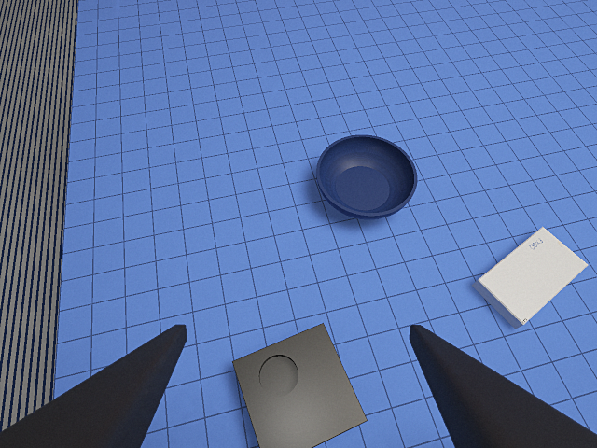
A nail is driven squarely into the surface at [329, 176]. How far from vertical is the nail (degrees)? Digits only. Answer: 38
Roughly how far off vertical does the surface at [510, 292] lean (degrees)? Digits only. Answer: 90
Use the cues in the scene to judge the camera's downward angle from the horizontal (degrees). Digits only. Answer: 60
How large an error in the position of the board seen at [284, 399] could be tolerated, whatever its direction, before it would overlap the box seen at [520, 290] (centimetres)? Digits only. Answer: 12
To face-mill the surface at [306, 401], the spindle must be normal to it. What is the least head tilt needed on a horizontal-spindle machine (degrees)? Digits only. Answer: 90
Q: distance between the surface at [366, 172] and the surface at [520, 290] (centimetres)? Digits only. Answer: 15
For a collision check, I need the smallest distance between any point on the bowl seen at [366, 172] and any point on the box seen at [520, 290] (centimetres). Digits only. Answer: 8
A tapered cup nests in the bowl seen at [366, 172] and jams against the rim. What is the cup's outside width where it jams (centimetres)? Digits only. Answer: 8
